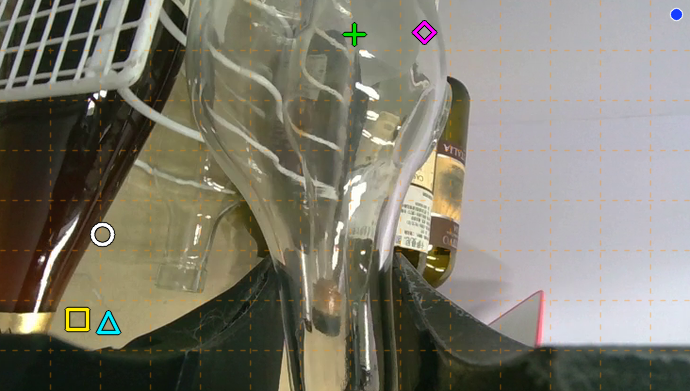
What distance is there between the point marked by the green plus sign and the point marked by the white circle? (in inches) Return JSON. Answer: {"value_in": 8.8}
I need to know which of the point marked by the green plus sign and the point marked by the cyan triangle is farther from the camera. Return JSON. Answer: {"value": "point marked by the cyan triangle"}
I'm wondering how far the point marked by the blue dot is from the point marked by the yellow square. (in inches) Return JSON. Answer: {"value_in": 25.7}
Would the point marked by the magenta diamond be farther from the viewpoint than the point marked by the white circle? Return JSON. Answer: {"value": false}
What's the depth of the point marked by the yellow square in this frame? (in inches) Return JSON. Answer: {"value_in": 9.8}
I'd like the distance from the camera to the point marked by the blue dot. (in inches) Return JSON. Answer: {"value_in": 17.9}
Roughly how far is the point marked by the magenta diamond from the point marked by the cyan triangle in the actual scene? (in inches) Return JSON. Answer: {"value_in": 10.3}
